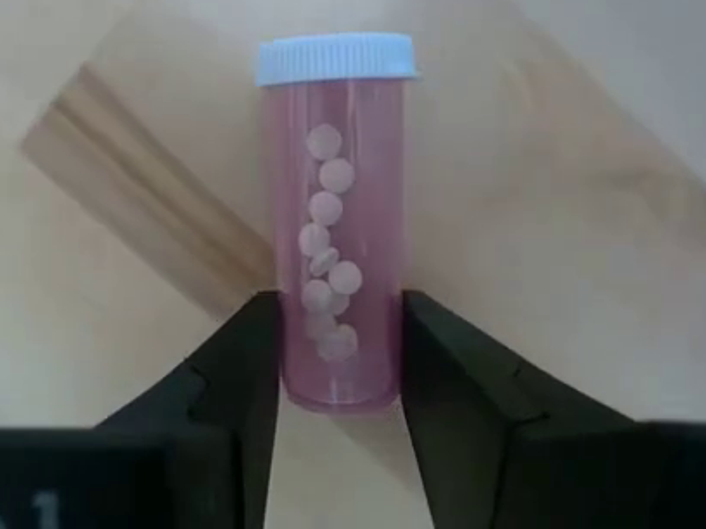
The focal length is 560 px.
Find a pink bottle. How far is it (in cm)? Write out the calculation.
Pixel: (333, 76)
Edges: (336, 35), (336, 412)
Span in the image = 412 - 35 = 377 px
True span: about 6.3 cm
Distance = focal length * true span / span in the image = 560 * 6.3 / 377 = 9.4 cm
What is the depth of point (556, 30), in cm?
11.3
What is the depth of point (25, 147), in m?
0.118
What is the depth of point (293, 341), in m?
0.101
